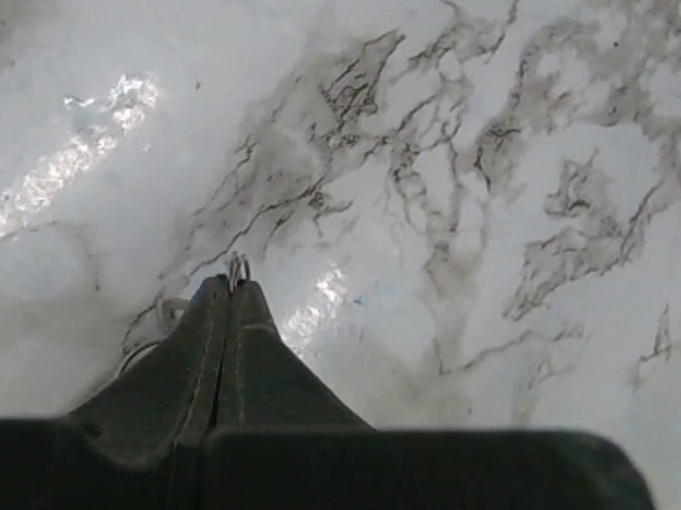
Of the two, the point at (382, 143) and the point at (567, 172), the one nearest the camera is the point at (382, 143).
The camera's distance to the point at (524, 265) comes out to 10.0 inches.
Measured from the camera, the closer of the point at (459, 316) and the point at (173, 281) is the point at (173, 281).
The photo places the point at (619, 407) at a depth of 10.4 inches.
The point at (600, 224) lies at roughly 10.7 inches from the camera.
